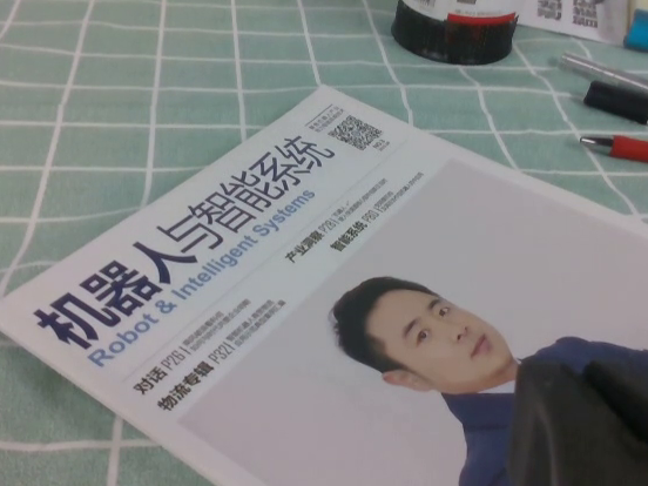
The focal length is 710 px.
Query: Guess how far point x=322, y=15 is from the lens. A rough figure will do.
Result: 52 cm
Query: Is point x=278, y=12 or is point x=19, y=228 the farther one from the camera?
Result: point x=278, y=12
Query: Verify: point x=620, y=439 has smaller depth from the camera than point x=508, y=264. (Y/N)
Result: Y
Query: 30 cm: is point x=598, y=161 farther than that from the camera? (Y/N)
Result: Y
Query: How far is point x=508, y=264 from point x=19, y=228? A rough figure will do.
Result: 21 cm
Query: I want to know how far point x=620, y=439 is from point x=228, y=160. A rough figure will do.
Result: 28 cm
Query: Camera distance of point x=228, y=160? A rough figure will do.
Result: 34 cm
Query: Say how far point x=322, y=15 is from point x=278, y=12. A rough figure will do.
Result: 3 cm
